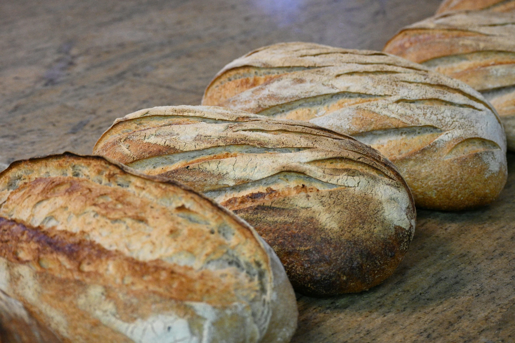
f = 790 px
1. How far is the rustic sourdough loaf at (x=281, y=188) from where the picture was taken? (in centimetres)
approximately 59.6 cm
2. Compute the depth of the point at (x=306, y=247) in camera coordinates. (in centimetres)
approximately 58.0 cm
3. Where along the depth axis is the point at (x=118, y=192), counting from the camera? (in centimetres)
approximately 52.8 cm
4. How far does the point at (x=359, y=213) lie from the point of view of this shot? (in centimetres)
approximately 59.4 cm
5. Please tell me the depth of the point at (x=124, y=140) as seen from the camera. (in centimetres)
approximately 63.2 cm
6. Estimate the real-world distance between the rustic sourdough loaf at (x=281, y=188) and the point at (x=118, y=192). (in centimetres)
approximately 13.0 cm
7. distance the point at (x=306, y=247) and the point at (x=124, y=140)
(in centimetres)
approximately 17.2 cm
